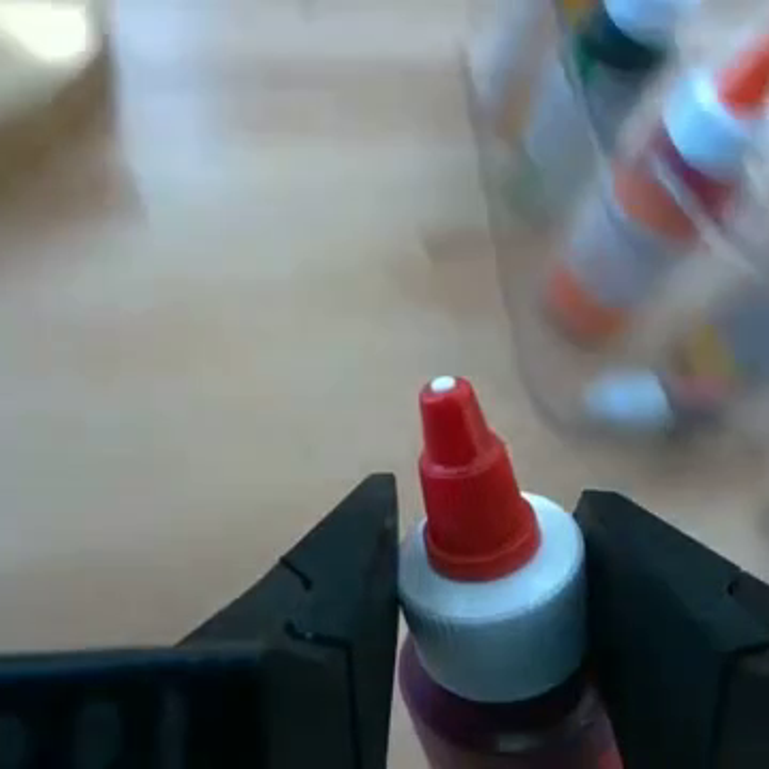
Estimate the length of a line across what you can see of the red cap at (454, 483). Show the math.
Physical span ≈ 1.2 cm
Edges: (423, 497), (509, 460)
Span in the image = sqrt((509 - 423)^2 + (497 - 460)^2) = 94 px
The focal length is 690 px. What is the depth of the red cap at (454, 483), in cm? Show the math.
Depth = focal length * physical span / span in the image = 690 * 1.2 / 94 = 8.8 cm
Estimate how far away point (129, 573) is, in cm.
18.4
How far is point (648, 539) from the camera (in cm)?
8.4
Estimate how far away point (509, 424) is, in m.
0.238
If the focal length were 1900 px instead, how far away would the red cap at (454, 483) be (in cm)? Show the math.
Depth = focal length * physical span / span in the image = 1900 * 1.2 / 94 = 24.3 cm
